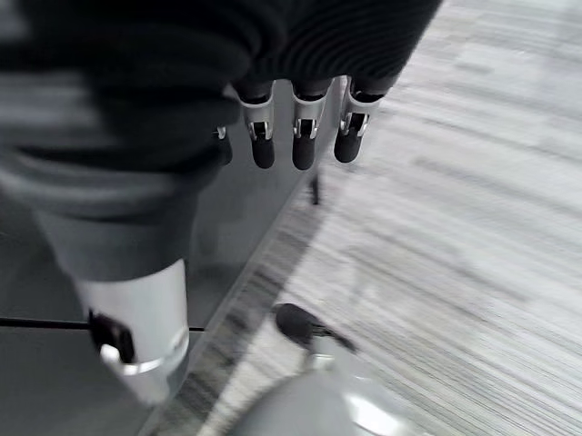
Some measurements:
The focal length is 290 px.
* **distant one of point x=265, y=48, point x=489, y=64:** point x=489, y=64
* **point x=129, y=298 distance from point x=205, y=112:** 48 mm
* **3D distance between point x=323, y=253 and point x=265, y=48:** 597 mm
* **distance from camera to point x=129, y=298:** 72 mm
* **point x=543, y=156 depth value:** 643 mm
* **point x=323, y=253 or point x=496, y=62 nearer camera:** point x=323, y=253
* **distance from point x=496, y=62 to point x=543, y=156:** 307 mm
